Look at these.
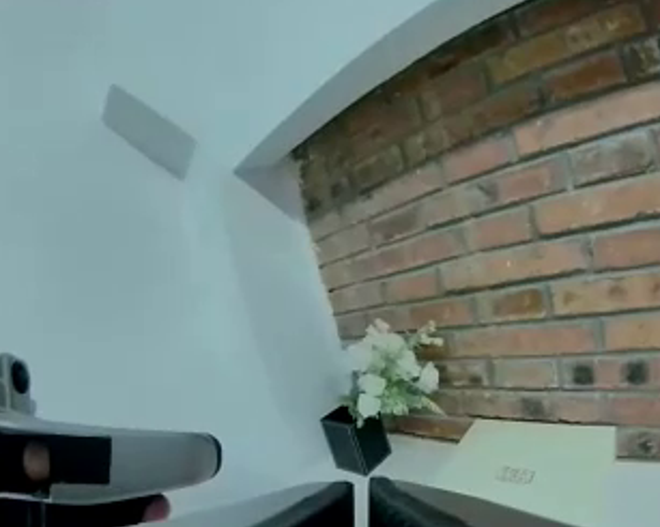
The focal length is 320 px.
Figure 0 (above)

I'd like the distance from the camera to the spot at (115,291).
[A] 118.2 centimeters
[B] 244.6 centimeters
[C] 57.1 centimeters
[C]

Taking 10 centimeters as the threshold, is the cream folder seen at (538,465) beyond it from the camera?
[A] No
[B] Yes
[B]

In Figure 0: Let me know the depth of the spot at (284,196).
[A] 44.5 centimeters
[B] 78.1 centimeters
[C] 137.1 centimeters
[B]

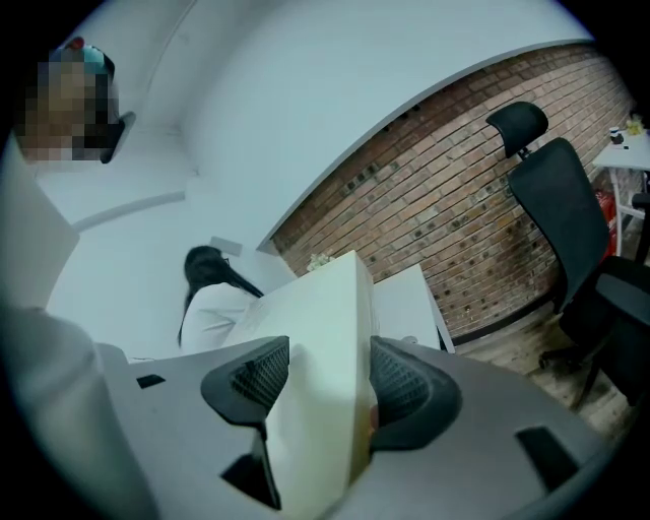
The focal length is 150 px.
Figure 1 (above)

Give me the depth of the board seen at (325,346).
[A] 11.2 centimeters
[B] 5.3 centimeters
[A]

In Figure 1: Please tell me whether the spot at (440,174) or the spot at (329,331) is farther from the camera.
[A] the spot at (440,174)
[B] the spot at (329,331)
[A]

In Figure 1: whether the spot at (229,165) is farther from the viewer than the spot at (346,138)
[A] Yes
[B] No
[A]

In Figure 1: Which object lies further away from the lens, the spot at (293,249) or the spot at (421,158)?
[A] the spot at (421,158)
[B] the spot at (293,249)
[B]

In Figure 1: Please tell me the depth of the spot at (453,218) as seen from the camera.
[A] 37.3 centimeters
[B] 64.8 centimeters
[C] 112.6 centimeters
[B]

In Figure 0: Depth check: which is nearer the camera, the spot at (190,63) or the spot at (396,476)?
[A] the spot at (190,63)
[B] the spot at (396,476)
[B]

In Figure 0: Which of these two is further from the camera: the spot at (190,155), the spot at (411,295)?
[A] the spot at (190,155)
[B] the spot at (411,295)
[A]

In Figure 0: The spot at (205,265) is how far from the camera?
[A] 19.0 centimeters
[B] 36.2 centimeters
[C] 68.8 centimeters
[C]

